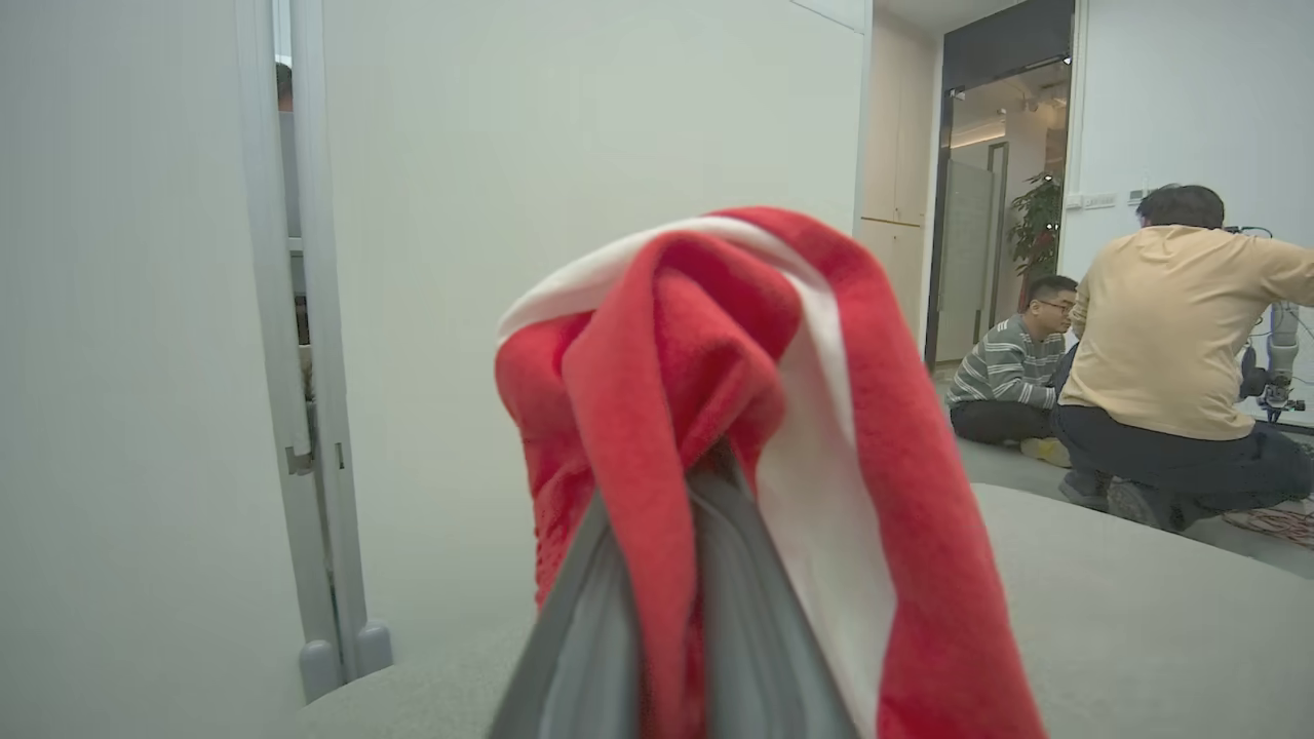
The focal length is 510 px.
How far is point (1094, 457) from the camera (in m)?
1.394
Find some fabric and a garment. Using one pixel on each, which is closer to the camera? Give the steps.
Fabric: at (1179, 288), depth ≈ 123.5 cm
Garment: at (1006, 371), depth ≈ 207.4 cm
Compare the depths: 123.5 < 207.4
Closer to the camera: fabric
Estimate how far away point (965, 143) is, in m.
3.728
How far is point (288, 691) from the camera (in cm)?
64.1
